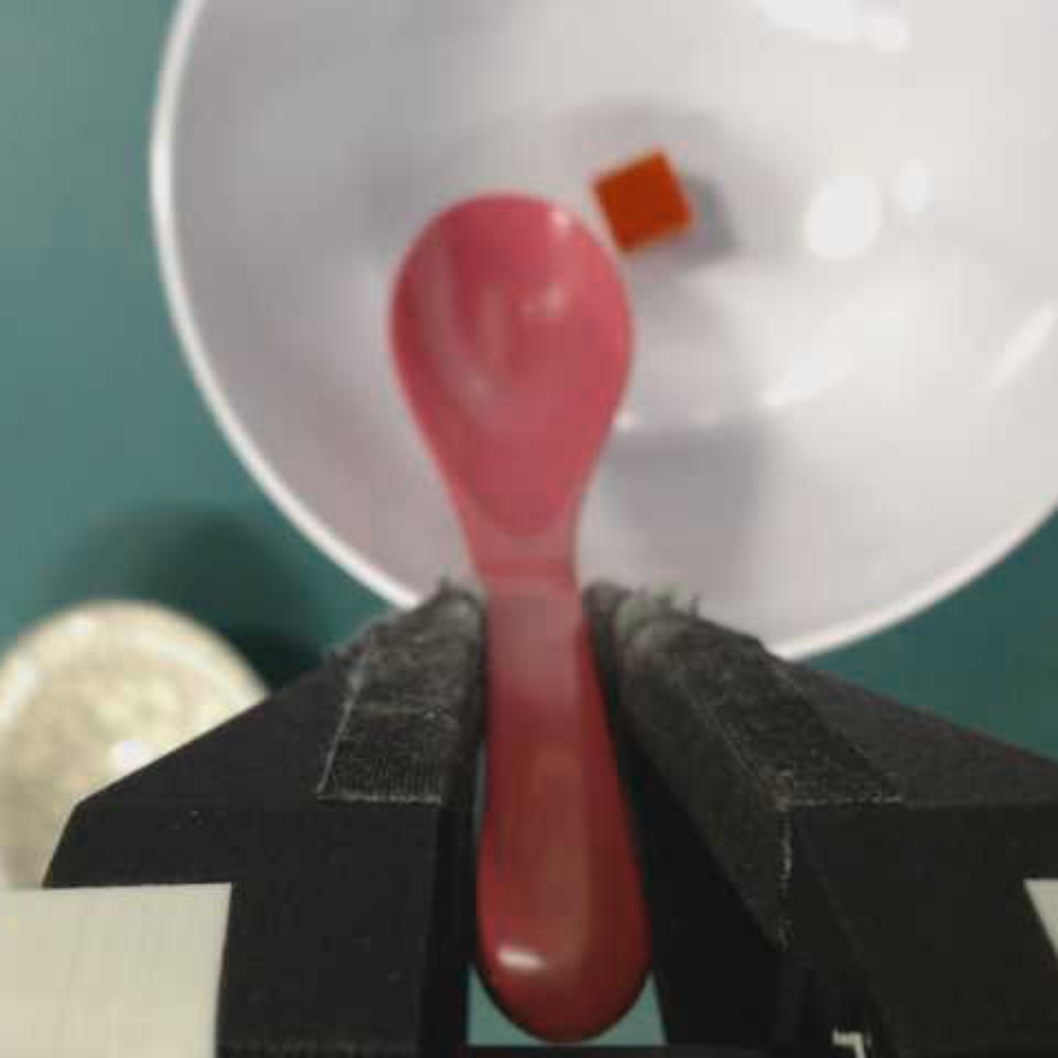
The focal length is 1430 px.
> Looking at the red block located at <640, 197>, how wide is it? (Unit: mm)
around 14 mm
